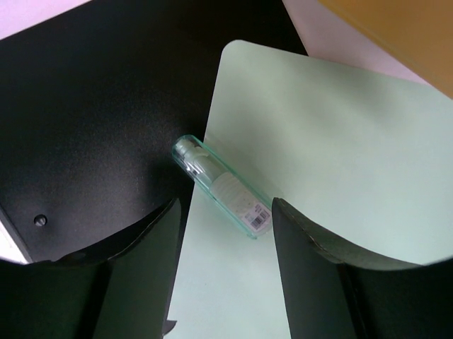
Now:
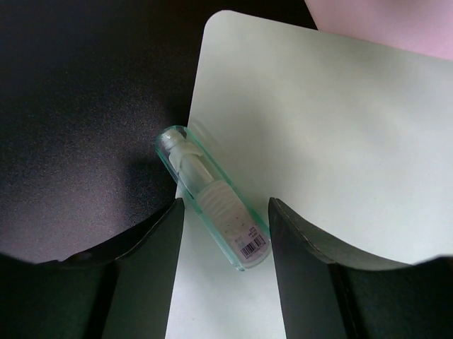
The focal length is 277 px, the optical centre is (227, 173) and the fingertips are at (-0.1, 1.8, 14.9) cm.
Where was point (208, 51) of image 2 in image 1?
[223, 75]
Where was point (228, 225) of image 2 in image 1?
[238, 206]
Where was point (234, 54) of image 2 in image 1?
[243, 76]
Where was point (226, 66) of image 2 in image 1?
[237, 85]
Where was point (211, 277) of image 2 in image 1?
[224, 247]
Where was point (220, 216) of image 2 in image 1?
[230, 199]
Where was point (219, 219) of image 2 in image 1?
[230, 202]
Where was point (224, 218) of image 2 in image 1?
[234, 201]
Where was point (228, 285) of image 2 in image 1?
[239, 252]
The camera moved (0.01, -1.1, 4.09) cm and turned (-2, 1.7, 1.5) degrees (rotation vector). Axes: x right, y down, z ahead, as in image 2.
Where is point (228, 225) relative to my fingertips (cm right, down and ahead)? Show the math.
Same point in image 1: (238, 206)
Lens distortion: small
Without the rotation = (238, 206) rotated by (2, -1.7, -1.5) degrees = (230, 196)
Shift in y = 196 - 225 = -29 px
Pixels from centre = 196 - 173 = 23 px
Depth = (focal length · move down - pixels from centre · move ahead) / shift = (277 · (-1.1) - 23 · 4.09) / (-29) = (-304.7 - 94.07) / (-29) = -398.77 / (-29) = 13.8 cm
Right of the camera = (x - centre x) · depth / focal length = (228 - 227) · 13.8 / 277 = 0.0 cm
Down from the camera = (y - centre y) · depth / focal length = (225 - 173) · 13.8 / 277 = 2.6 cm
Offset = (right, down, depth) - fingertips = (0.0, 2.6, 13.8) - (-0.1, 1.8, 14.9) = (0.1, 0.8, -1.1) cm
Would closing now pinch that exact spot? yes
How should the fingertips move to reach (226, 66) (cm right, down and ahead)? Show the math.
Same point in image 1: (237, 85)
Lens distortion: small
Without the rotation = (237, 85) rotated by (2, -1.7, -1.5) degrees = (226, 74)
Shift in y = 74 - 66 = 8 px, too small to triangulate
Depth ≈ 14.6 cm
Right of the camera = (x - centre x) · depth / focal length = (226 - 227) · 14.6 / 277 = -0.1 cm
Down from the camera = (y - centre y) · depth / focal length = (66 - 173) · 14.6 / 277 = -5.6 cm
Offset = (right, down, depth) - fingertips = (-0.1, -5.6, 14.6) - (-0.1, 1.8, 14.9) = (0.0, -7.4, -0.3) cm
Would closing now pinch that exact spot? no
